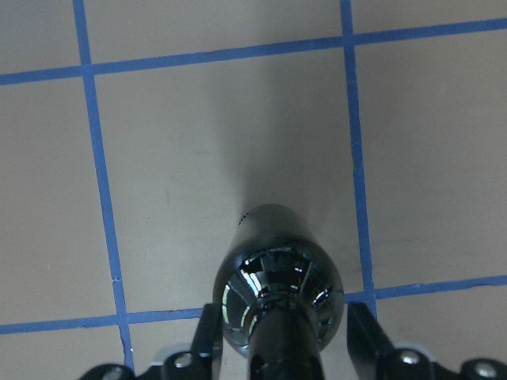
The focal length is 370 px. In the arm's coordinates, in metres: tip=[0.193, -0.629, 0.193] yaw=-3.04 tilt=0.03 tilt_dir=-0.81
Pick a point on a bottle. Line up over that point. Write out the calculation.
Bottle: pixel (276, 292)
Going straight down, the gripper lands at: (284, 322)
Gap right in the image ≈ -0.001 m
Gap up in the image ≈ 0.005 m
Image right, in the arm's axes = (cos(yaw), sin(yaw)) = (cos(-3.04), sin(-3.04)) = (-0.995, -0.101)
Image up, in the arm's axes = (-sin(yaw), cos(yaw)) = (0.101, -0.995)
Move = gap right × image right + gap up × image up = -0.001 × (-0.995, -0.101) + 0.005 × (0.101, -0.995) = (0.002, -0.005) m
Target = tip + move = (0.193, -0.629) + (0.002, -0.005) = (0.195, -0.634) m
Distance to move = √(0.002² + (-0.005)²) = 0.005 m
Lined up already (within 0.02 m)? 0.005 < 0.02, so yes
